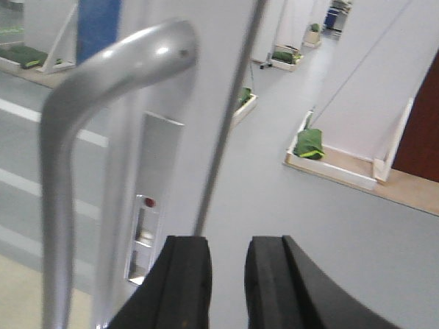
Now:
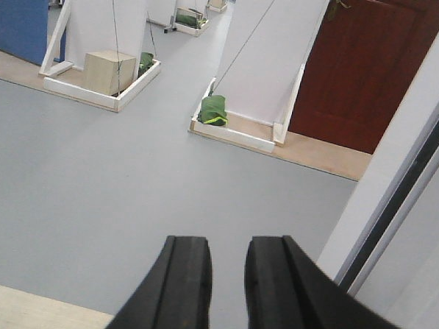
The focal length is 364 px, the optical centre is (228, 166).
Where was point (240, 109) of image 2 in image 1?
[337, 143]
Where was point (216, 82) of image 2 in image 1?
[314, 116]
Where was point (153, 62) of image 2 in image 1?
[250, 97]
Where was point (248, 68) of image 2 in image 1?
[348, 102]
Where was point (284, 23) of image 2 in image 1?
[392, 56]
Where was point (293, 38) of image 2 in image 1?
[400, 72]
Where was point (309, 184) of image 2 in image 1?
[417, 229]
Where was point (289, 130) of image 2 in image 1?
[392, 167]
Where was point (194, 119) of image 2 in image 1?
[289, 152]
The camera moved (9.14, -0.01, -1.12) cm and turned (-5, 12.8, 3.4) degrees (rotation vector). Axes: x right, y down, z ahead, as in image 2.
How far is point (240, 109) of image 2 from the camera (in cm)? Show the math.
In image 1: (337, 143)
Lens distortion: small
Without the rotation = (337, 143) rotated by (5, -12.8, -3.4) degrees = (251, 108)
Parallax in x = 251 - 240 = 11 px
Pixels from centre = 251 - 228 = 23 px
Depth = (focal length * move right - pixels from centre * move ahead) / parallax = (364 * 9.14 - 23 * (-1.12)) / 11 = (3326.96 - (-25.76)) / 11 = 3352.72 / 11 = 304.8 cm
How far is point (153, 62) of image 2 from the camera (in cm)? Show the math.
In image 1: (250, 97)
Lens distortion: small
Without the rotation = (250, 97) rotated by (5, -12.8, -3.4) degrees = (162, 63)
Parallax in x = 162 - 153 = 9 px, too small to triangulate
Depth: about 341.1 cm
